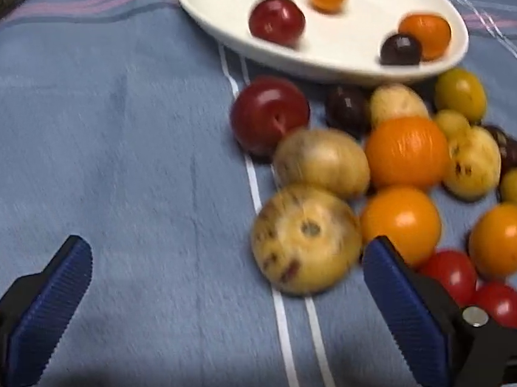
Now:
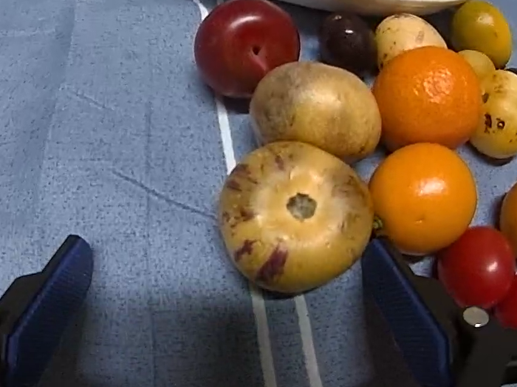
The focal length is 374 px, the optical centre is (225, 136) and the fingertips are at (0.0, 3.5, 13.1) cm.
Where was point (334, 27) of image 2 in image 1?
[337, 100]
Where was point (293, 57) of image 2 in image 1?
[304, 123]
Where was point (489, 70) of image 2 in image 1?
[463, 128]
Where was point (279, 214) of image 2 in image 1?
[295, 235]
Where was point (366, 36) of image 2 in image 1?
[361, 105]
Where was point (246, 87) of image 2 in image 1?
[269, 144]
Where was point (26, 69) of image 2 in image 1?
[88, 125]
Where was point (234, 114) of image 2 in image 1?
[259, 166]
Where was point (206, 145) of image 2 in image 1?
[239, 190]
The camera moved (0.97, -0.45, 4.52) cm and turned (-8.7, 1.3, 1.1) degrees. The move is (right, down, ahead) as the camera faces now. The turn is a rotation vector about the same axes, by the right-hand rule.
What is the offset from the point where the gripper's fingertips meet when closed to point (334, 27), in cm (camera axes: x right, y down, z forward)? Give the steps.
In image 1: (337, 100)
Lens distortion: too large to triangulate
Depth by eye ≈ 15.6 cm
Right of the camera ≈ 4.8 cm
Down from the camera ≈ -4.8 cm
Offset = (right, down, depth) − fingertips = (4.8, -4.8, 15.6) − (0.0, 3.5, 13.1) = (4.8, -8.3, 2.5) cm
If I closed now, would that point be between the fingertips? no
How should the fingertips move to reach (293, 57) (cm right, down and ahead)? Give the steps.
In image 1: (304, 123)
Lens distortion: small
Without the rotation = (304, 123) rotated by (8.7, -1.3, -1.1) degrees = (296, 64)
Disparity in y = 64 − 57 = 7 px, too small to triangulate
Depth by eye ≈ 13.8 cm
Right of the camera = (x − centre x) × depth / focal length = (293 − 225) × 13.8 / 374 = 2.5 cm
Down from the camera = (y − centre y) × depth / focal length = (57 − 136) × 13.8 / 374 = -2.9 cm
Offset = (right, down, depth) − fingertips = (2.5, -2.9, 13.8) − (0.0, 3.5, 13.1) = (2.5, -6.4, 0.7) cm
If I closed now, would that point be between the fingertips? no
